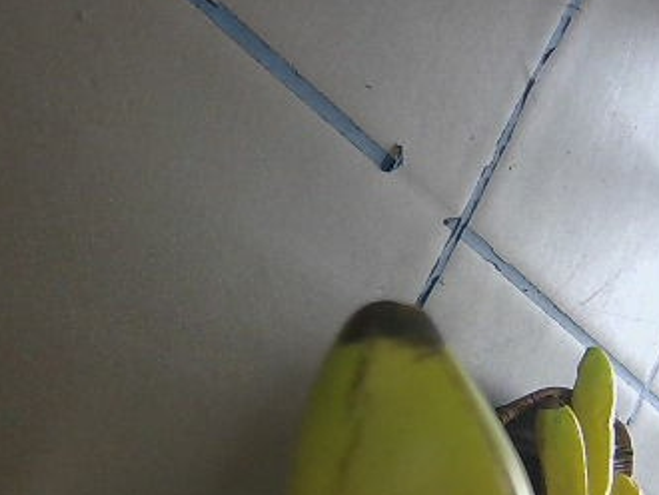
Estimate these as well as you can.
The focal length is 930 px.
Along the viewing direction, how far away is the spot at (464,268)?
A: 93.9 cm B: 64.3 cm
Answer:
B: 64.3 cm
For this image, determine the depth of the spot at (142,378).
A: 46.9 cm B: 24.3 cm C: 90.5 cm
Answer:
A: 46.9 cm
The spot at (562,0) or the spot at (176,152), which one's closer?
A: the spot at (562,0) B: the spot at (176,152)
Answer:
B: the spot at (176,152)
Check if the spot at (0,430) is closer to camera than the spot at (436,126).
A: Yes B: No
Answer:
A: Yes
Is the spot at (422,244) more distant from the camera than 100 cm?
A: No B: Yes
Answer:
A: No
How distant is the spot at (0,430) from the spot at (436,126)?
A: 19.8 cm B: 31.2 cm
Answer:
B: 31.2 cm
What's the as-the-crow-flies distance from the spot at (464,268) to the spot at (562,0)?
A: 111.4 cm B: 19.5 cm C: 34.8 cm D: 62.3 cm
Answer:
B: 19.5 cm
